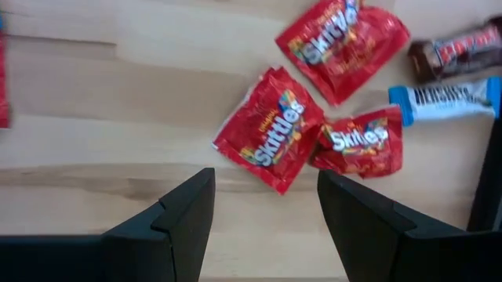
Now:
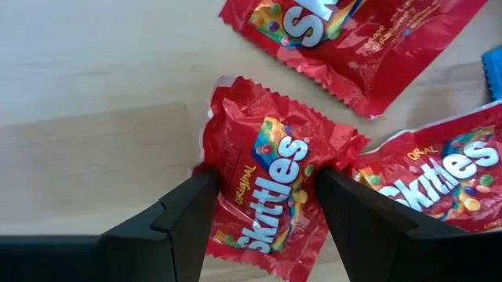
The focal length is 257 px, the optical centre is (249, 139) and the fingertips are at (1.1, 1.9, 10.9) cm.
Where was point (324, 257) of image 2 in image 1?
[299, 186]
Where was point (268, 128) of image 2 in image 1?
[287, 94]
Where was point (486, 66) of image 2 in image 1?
[389, 94]
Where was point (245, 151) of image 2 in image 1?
[274, 101]
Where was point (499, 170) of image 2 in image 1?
[387, 141]
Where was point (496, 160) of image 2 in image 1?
[387, 137]
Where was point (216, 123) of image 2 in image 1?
[261, 84]
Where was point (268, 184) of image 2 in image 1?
[281, 120]
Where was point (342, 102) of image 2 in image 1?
[322, 94]
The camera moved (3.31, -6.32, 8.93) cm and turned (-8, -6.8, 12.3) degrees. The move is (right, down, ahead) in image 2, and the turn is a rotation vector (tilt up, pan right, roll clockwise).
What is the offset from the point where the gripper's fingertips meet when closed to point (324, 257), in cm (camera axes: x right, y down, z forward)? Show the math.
In image 1: (299, 186)
Lens distortion: small
With the camera's turn undone = (299, 186) rotated by (8, 6.8, -12.3) degrees = (336, 136)
Shift in y = 136 - 257 = -121 px
Pixels from centre = 136 - 139 = -3 px
Depth = (focal length * move down - pixels from centre * move ahead) / shift = (257 * (-6.32) - (-3) * 8.93) / (-121) = (-1624.24 - (-26.79)) / (-121) = -1597.45 / (-121) = 13.2 cm
Right of the camera = (x - centre x) * depth / focal length = (324 - 249) * 13.2 / 257 = 3.9 cm
Down from the camera = (y - centre y) * depth / focal length = (257 - 139) * 13.2 / 257 = 6.1 cm
From the fingertips = (right, down, depth) - fingertips = (3.9, 6.1, 13.2) - (1.1, 1.9, 10.9) = (2.8, 4.2, 2.3) cm
If I closed now, would that point be between the fingertips? no
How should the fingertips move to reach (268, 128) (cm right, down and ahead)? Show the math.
In image 1: (287, 94)
Lens distortion: small
With the camera's turn undone = (287, 94) rotated by (8, 6.8, -12.3) degrees = (306, 44)
Shift in y = 44 - 128 = -84 px
Pixels from centre = 44 - 139 = -95 px
Depth = (focal length * move down - pixels from centre * move ahead) / shift = (257 * (-6.32) - (-95) * 8.93) / (-84) = (-1624.24 - (-848.35)) / (-84) = -775.89 / (-84) = 9.2 cm
Right of the camera = (x - centre x) * depth / focal length = (268 - 249) * 9.2 / 257 = 0.7 cm
Down from the camera = (y - centre y) * depth / focal length = (128 - 139) * 9.2 / 257 = -0.4 cm
From the fingertips = (right, down, depth) - fingertips = (0.7, -0.4, 9.2) - (1.1, 1.9, 10.9) = (-0.4, -2.3, -1.7) cm
If I closed now, would that point be between the fingertips? no
